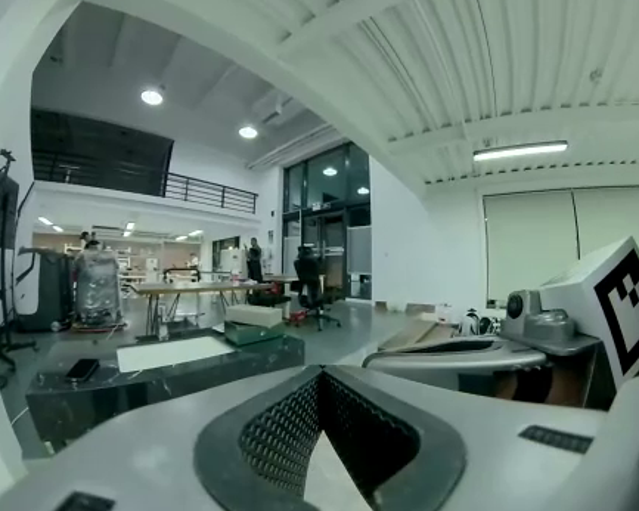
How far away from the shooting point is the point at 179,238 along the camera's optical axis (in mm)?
5470

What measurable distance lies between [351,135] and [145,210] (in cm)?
536.8

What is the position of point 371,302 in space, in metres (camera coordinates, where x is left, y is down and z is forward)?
(-1.171, 1.056, 4.911)

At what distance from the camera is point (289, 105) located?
15.983 ft

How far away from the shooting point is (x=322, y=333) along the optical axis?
3010 mm

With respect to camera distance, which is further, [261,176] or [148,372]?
[261,176]

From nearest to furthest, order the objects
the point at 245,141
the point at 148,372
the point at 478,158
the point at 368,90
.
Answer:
the point at 148,372, the point at 368,90, the point at 478,158, the point at 245,141

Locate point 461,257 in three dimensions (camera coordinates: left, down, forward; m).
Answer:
(-2.651, 0.042, 3.765)

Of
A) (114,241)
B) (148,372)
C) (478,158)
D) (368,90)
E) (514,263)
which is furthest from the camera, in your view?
(114,241)

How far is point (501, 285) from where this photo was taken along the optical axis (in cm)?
334.0

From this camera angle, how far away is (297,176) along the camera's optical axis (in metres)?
6.76

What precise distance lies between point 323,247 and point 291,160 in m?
2.87

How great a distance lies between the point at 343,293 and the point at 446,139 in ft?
13.84

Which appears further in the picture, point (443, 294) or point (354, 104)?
point (443, 294)

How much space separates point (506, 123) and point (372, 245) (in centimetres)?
340.5

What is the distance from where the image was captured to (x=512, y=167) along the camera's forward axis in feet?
9.74

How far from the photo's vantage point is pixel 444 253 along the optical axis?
3946mm

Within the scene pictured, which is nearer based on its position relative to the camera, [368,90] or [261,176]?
[368,90]

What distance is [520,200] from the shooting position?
314.1 centimetres

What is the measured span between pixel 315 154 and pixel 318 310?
188.68 inches

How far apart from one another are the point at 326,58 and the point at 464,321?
392.7cm

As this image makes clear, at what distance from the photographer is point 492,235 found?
11.346 feet

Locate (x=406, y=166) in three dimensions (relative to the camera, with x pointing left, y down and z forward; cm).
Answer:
(-137.1, -140.8, 323.8)
